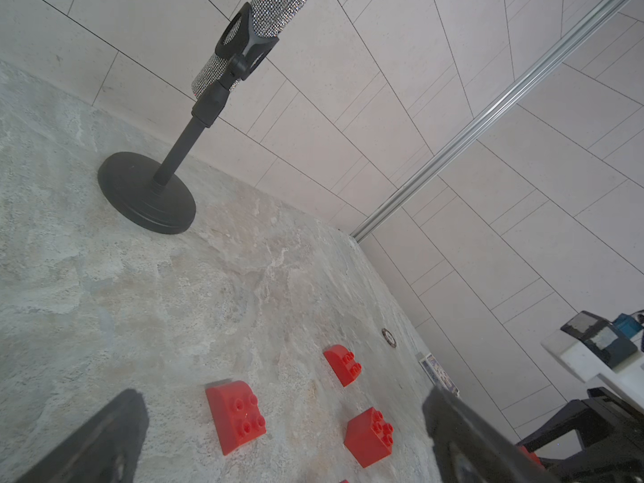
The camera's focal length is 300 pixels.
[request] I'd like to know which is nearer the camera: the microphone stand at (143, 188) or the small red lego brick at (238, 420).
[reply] the small red lego brick
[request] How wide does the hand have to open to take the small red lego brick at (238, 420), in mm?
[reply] ~34 mm
